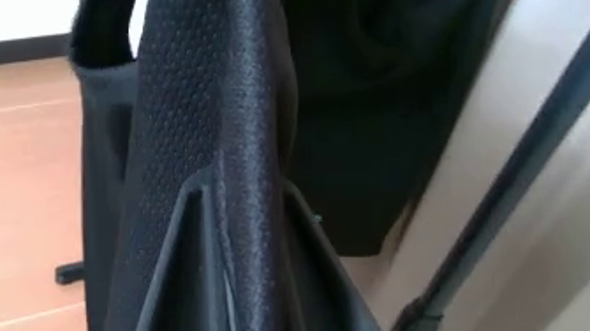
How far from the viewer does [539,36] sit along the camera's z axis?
0.51 m

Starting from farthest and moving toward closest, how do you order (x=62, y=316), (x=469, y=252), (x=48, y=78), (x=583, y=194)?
(x=48, y=78), (x=62, y=316), (x=583, y=194), (x=469, y=252)

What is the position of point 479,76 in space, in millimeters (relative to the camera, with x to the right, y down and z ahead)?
(168, -82, 575)

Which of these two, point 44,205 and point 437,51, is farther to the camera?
point 44,205

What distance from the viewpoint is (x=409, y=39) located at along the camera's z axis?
22.68 inches

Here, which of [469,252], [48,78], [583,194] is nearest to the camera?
[469,252]

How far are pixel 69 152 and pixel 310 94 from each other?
121.2 cm

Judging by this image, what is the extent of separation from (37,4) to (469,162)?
177.2 cm

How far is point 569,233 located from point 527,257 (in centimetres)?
5.8

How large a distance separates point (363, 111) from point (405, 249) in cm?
20.7

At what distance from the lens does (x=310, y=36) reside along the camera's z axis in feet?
1.98

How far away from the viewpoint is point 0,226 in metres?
1.38

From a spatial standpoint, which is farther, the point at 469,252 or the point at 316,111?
the point at 316,111

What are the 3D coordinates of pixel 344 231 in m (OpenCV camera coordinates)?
(0.057, 0.083, 0.720)

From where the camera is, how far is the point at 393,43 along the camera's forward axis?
59.6cm

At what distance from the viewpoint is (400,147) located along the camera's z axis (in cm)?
64.9

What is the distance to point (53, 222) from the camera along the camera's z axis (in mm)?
1430

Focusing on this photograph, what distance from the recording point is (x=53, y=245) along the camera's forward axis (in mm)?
1374

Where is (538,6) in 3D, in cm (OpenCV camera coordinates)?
(19.2, -12.7, 50.8)

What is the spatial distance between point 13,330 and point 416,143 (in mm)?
1014

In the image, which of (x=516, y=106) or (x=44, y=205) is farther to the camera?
(x=44, y=205)

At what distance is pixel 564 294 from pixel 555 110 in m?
0.35

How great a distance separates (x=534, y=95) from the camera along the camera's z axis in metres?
0.53
